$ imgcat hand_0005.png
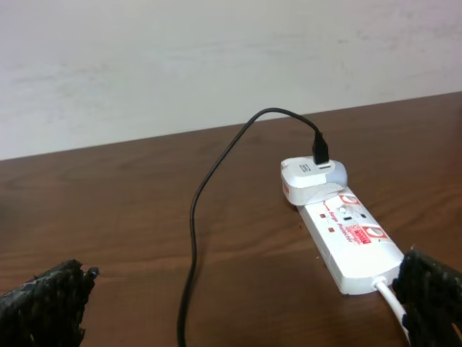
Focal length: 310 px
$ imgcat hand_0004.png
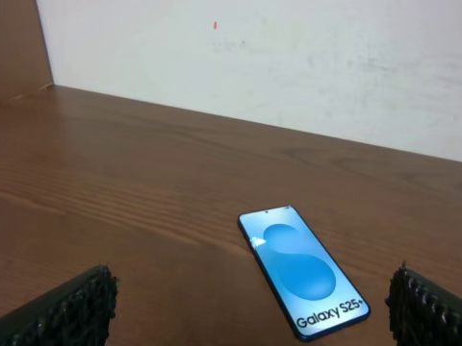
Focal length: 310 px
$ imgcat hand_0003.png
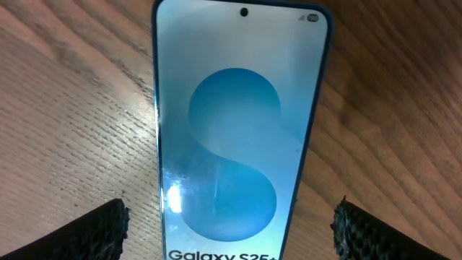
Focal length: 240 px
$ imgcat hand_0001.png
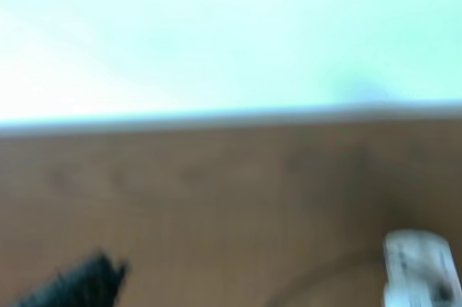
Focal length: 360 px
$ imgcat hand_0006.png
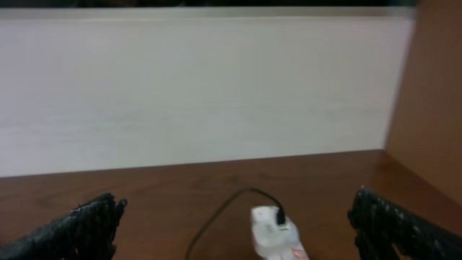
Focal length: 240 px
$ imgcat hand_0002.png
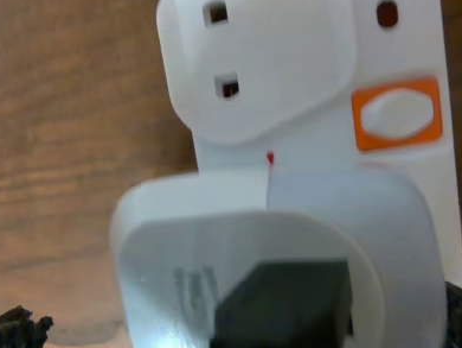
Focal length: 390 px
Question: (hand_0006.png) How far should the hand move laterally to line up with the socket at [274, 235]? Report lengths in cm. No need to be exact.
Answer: 7 centimetres to the right.

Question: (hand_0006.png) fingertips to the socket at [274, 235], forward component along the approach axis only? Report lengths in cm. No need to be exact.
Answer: ~19 centimetres.

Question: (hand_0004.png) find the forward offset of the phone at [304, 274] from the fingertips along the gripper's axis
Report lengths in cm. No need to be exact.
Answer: ~16 centimetres.

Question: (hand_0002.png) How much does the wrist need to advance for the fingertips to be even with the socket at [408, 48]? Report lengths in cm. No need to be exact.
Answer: ~2 centimetres.

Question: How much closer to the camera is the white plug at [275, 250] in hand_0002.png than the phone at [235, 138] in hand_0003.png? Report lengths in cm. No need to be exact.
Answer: 5 centimetres.

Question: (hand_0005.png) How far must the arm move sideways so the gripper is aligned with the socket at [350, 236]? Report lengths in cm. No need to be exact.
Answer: 11 centimetres to the right.

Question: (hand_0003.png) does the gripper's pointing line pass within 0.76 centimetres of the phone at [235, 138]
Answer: No.

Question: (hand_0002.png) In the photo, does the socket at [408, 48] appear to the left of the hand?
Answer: No.

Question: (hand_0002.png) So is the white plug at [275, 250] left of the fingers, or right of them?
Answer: Right.

